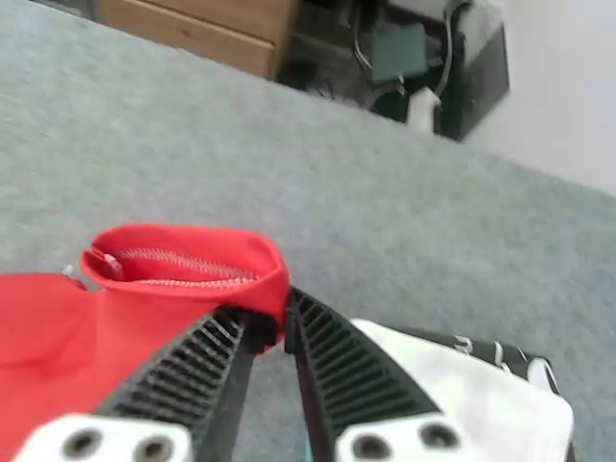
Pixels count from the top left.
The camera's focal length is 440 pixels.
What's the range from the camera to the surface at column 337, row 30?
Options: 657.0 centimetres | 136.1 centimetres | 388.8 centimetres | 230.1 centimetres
136.1 centimetres
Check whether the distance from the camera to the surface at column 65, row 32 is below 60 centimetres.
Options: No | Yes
Yes
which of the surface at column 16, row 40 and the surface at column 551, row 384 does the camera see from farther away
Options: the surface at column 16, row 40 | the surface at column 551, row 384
the surface at column 16, row 40
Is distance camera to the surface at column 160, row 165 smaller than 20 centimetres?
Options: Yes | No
No
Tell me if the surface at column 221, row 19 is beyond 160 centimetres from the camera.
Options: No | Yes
No
